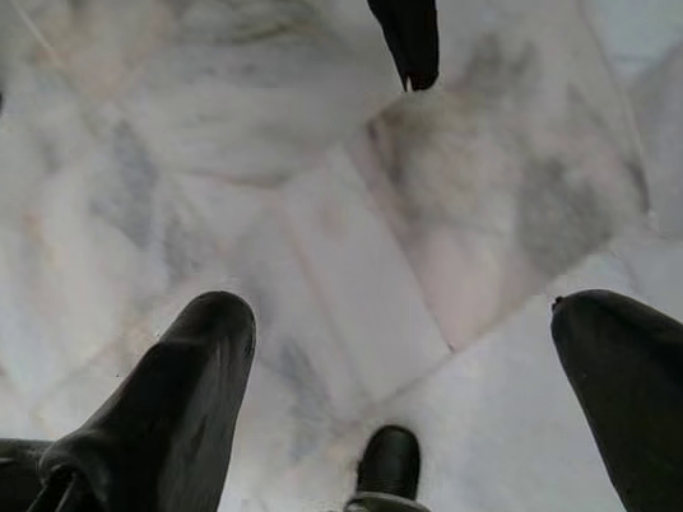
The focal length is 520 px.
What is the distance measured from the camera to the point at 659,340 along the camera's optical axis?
0.076m

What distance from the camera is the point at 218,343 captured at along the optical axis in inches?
3.06

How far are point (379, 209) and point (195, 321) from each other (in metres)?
0.582

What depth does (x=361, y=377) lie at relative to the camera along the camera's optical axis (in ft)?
2.023

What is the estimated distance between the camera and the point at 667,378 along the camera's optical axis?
0.071 meters

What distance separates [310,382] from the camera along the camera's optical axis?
62.3 cm

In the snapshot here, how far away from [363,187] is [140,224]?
1.026 ft

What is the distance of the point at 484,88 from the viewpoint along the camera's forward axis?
674 mm

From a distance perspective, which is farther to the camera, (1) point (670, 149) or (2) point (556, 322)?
(1) point (670, 149)

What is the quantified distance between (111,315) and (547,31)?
68.9 centimetres

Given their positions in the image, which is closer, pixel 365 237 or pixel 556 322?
pixel 556 322

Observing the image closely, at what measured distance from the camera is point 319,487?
596 millimetres

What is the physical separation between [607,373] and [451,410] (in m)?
0.543

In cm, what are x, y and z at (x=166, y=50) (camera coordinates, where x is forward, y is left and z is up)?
(78.4, 27.0, 31.6)

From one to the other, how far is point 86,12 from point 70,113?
0.181 m

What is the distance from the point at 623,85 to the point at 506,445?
1.516ft

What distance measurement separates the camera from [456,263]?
0.632m

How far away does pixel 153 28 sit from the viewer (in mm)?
799

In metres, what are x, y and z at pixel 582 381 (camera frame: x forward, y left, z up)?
(0.094, -0.044, -0.023)

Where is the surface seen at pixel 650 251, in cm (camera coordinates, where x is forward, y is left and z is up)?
(60.9, -36.0, 0.5)
